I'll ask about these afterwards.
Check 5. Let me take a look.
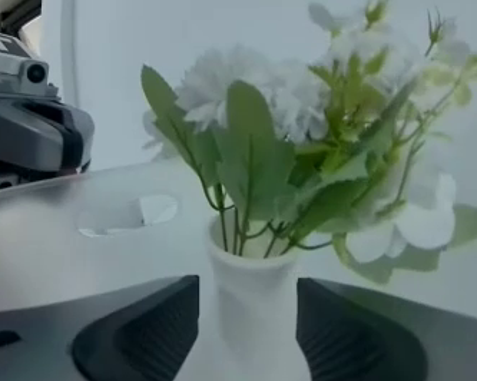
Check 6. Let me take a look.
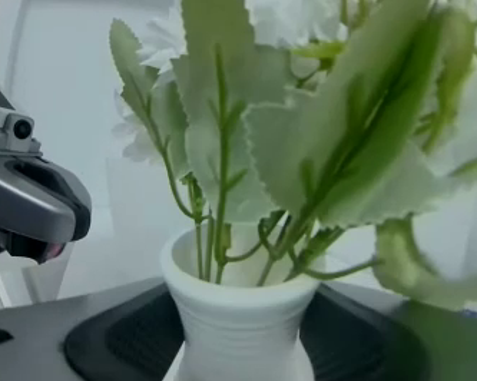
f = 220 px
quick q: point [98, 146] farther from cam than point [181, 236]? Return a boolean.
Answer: True
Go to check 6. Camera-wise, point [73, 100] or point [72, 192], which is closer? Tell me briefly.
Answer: Point [72, 192] is nearer.
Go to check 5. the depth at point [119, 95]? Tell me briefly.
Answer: 513 millimetres, roughly.
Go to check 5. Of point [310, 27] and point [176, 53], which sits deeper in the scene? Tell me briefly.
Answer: point [176, 53]
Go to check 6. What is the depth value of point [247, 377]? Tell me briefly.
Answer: That's 79 millimetres.
